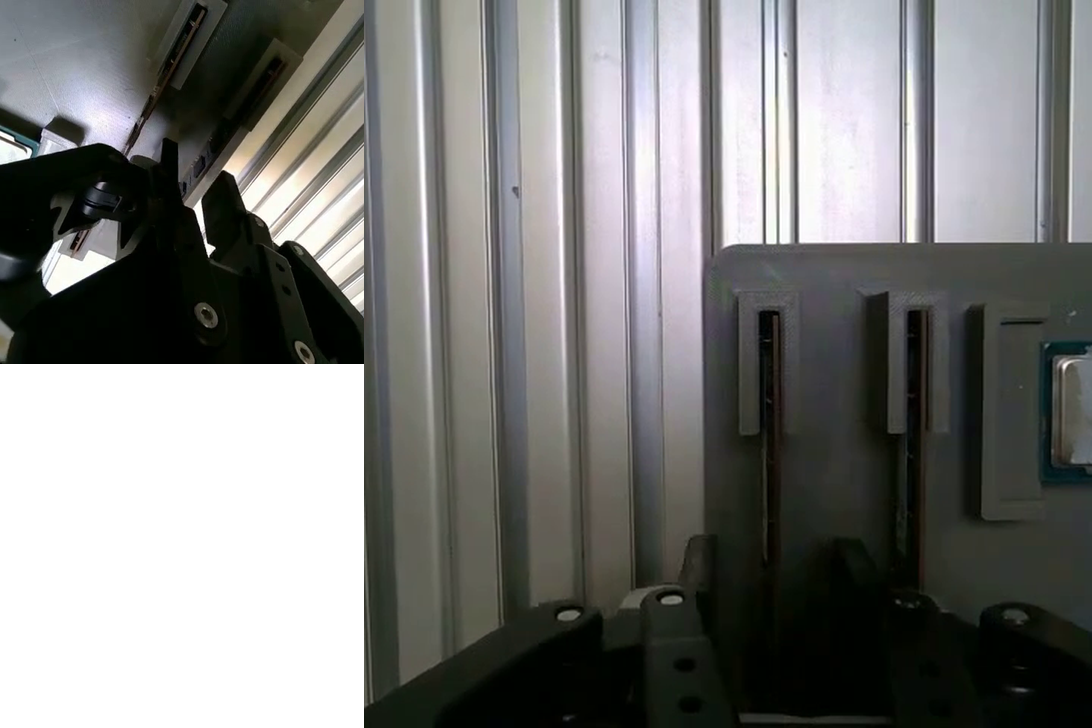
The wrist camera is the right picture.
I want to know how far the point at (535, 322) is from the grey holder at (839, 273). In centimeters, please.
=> 8.8 centimeters
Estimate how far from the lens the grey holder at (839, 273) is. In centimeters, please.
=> 16.7 centimeters
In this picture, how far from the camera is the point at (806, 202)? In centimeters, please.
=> 17.2 centimeters
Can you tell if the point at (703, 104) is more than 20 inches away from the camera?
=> Nope
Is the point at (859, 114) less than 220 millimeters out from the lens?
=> Yep
